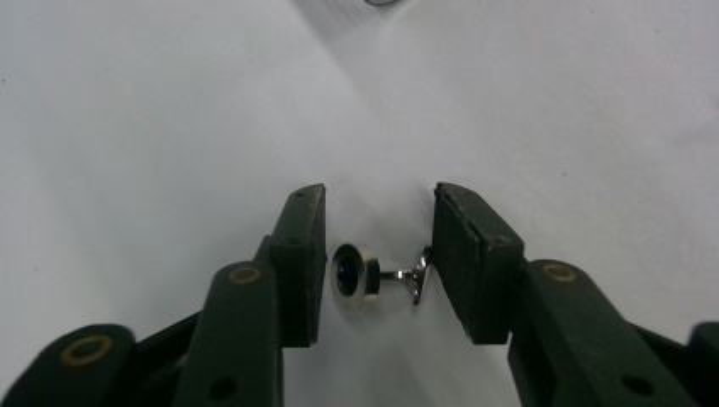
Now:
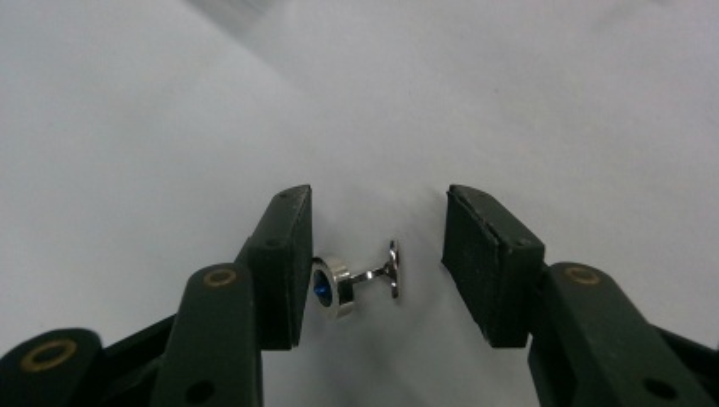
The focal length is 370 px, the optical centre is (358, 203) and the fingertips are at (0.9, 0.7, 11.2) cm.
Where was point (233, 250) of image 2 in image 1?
[244, 250]
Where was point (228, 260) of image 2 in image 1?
[245, 259]
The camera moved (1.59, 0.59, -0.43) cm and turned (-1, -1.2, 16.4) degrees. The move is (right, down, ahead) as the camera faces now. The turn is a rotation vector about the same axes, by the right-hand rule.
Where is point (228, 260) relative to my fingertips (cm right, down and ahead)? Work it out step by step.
Same point in image 1: (245, 259)
Lens distortion: small
With the camera's turn undone = (245, 259) rotated by (1, 1.2, -16.4) degrees = (273, 280)
Disparity in x = 273 − 228 = 45 px
Pixels from centre = 273 − 358 = -85 px
Depth = (focal length × move right − pixels from centre × move ahead) ÷ disparity = (370 × 1.59 − (-85) × (-0.43)) ÷ 45 = (588.3 − 36.55) ÷ 45 = 551.75 ÷ 45 = 12.3 cm
Right of the camera = (x − centre x) × depth ÷ focal length = (228 − 358) × 12.3 ÷ 370 = -4.3 cm
Down from the camera = (y − centre y) × depth ÷ focal length = (260 − 203) × 12.3 ÷ 370 = 1.9 cm
From the fingertips = (right, down, depth) − fingertips = (-4.3, 1.9, 12.3) − (0.9, 0.7, 11.2) = (-5.2, 1.2, 1.1) cm
Is that point where the fingertips would close? no
